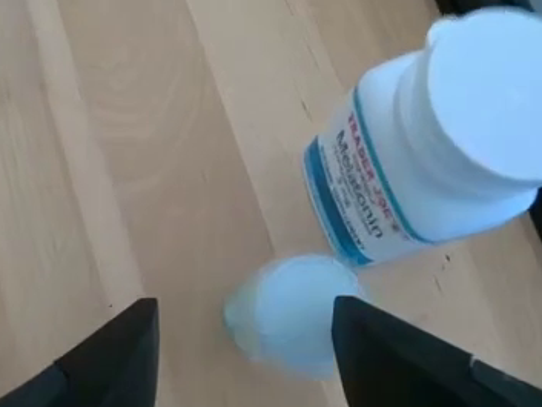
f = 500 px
A hand reaching in from which edge of the photo is more likely to knock the white cap @ (508, 95), left or right? Answer in JSON.
Answer:
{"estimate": "right"}
To lose sight of the white cap @ (508, 95) as quickly as possible by panning, which way should the camera go, left or right? Answer in JSON.
Answer:
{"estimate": "left"}
